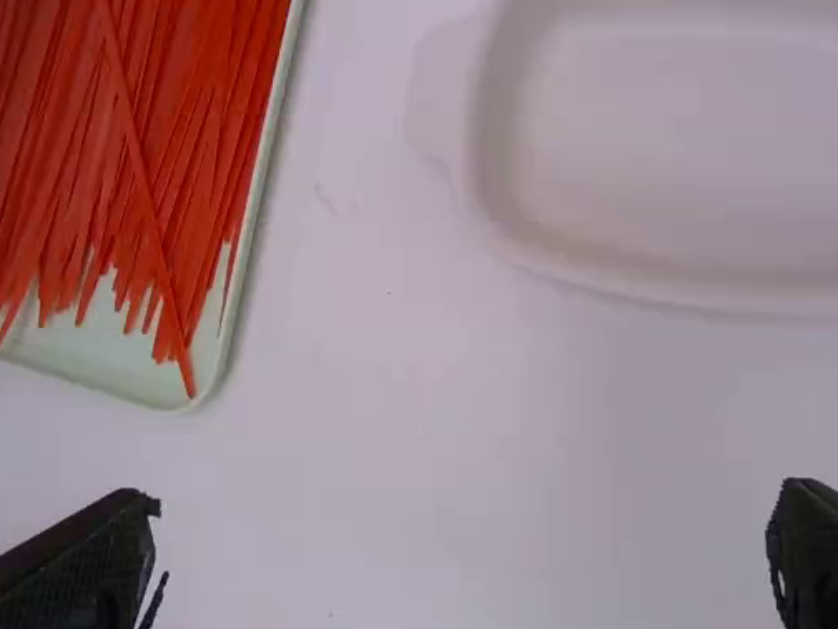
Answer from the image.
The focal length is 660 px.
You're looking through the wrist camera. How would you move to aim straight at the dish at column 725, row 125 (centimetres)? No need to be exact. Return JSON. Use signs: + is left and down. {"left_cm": -11, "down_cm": -1}
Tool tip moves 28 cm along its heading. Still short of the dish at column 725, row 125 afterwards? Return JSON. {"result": false}
